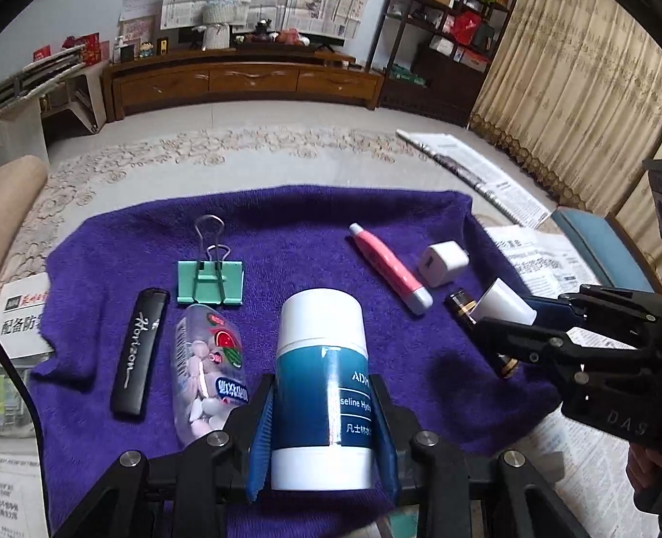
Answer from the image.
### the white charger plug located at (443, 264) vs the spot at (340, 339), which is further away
the white charger plug located at (443, 264)

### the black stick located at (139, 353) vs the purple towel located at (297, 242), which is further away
the purple towel

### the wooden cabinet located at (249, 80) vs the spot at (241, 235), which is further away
the wooden cabinet located at (249, 80)

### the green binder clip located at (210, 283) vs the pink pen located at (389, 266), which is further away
the pink pen

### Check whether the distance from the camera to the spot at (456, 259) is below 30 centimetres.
yes

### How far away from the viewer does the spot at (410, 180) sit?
~13.9 inches

